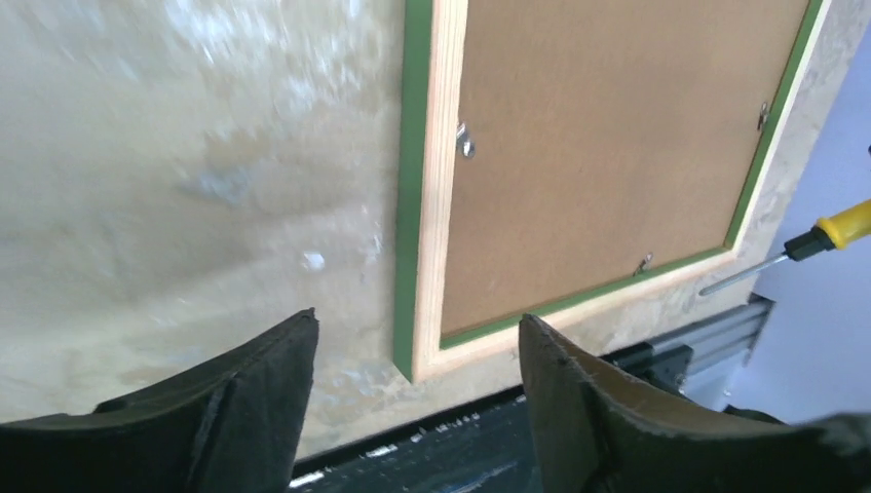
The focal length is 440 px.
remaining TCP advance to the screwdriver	7.0cm
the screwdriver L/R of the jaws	Right
